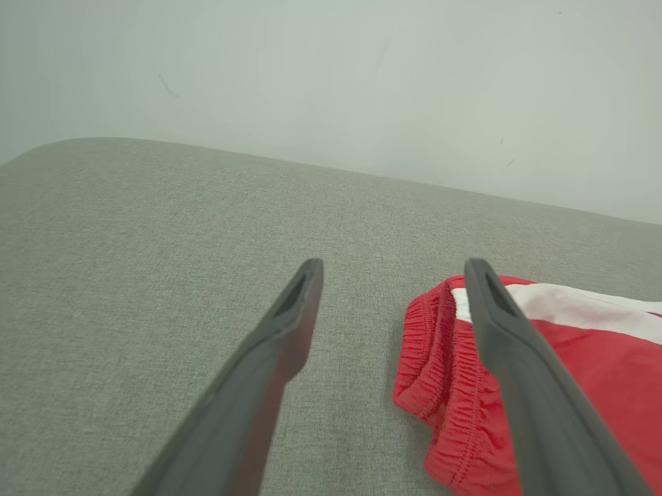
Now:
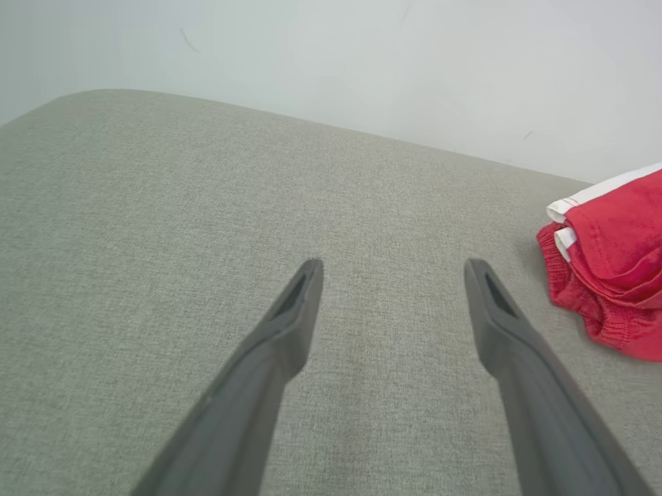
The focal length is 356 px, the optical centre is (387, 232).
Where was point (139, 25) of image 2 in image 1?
[117, 72]
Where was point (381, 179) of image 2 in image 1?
[364, 222]
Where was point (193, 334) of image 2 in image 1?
[164, 411]
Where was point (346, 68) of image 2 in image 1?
[326, 106]
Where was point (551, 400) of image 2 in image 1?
on the gripper
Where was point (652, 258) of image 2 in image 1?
moved
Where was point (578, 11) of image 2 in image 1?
[550, 43]
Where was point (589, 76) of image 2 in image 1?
[565, 104]
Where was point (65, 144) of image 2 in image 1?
[35, 202]
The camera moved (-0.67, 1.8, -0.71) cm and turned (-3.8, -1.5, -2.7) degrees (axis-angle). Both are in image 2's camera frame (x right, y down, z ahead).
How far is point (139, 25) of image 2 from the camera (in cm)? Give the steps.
Match in image 1: (117, 72)
Lens distortion: too large to triangulate
Depth ≈ 50.0 cm
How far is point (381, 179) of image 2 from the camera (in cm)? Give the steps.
Match in image 1: (364, 222)
Lens distortion: small
Corrected for the turn = (364, 222) rotated by (3.8, 1.5, 2.7) degrees = (374, 197)
Shift in y = 197 − 179 = 18 px
Pixels from centre = 197 − 232 = -35 px
Depth = (focal length × move down − pixels from centre × move ahead) ÷ shift = (356 × 1.8 − (-35) × (-0.71)) ÷ 18 = (640.8 − 24.85) ÷ 18 = 615.95 ÷ 18 = 34.2 cm
